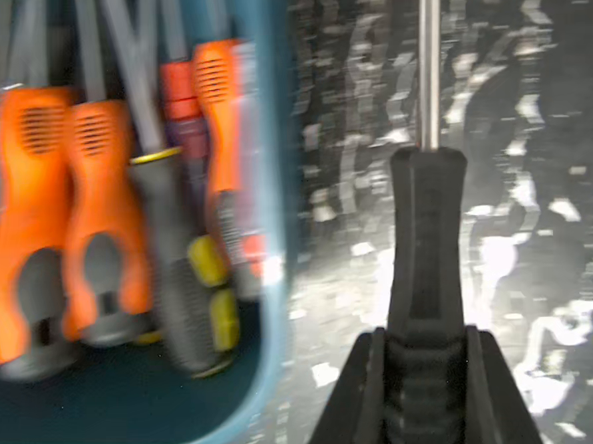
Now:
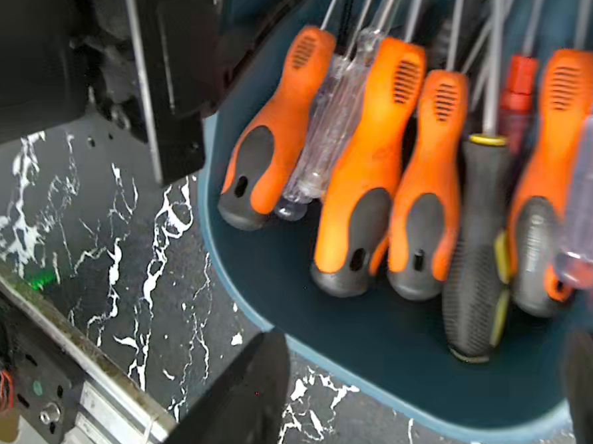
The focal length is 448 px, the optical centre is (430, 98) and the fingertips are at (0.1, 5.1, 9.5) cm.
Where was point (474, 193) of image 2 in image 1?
[155, 213]
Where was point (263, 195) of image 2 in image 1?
out of view
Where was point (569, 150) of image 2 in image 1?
[234, 136]
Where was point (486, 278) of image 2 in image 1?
[190, 289]
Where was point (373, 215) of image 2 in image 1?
[45, 279]
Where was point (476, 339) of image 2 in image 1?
[205, 352]
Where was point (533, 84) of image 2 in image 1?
[192, 86]
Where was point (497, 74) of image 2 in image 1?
[147, 88]
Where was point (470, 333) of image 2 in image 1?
[197, 349]
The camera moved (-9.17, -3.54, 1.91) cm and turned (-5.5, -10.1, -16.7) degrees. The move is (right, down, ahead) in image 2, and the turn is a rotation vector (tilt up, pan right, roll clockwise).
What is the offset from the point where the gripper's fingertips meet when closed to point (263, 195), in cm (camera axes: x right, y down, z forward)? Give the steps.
Same point in image 1: out of view, so can't triangulate
Depth ≈ 17.9 cm
Right of the camera ≈ -6.7 cm
Down from the camera ≈ 3.6 cm
Offset = (right, down, depth) - fingertips = (-6.7, 3.6, 17.9) - (0.1, 5.1, 9.5) = (-6.8, -1.5, 8.4) cm
Between the fingers? no
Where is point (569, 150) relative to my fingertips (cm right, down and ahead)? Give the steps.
Same point in image 1: (234, 136)
Lens distortion: small
Corrected for the turn = (234, 136) rotated by (5.5, 10.1, 16.7) degrees = (325, 49)
Disparity in x = 325 - 569 = -244 px
Pixels from centre = 325 - 430 = -105 px
Depth = (focal length * move right - pixels from centre * move ahead) / disparity = (448 * (-9.17) - (-105) * 1.91) / (-244) = (-4108.16 - (-200.55)) / (-244) = -3907.61 / (-244) = 16.0 cm
Right of the camera ≈ 5.0 cm
Down from the camera ≈ 1.7 cm
Offset = (right, down, depth) - fingertips = (5.0, 1.7, 16.0) - (0.1, 5.1, 9.5) = (4.9, -3.4, 6.5) cm
Between the fingers? no
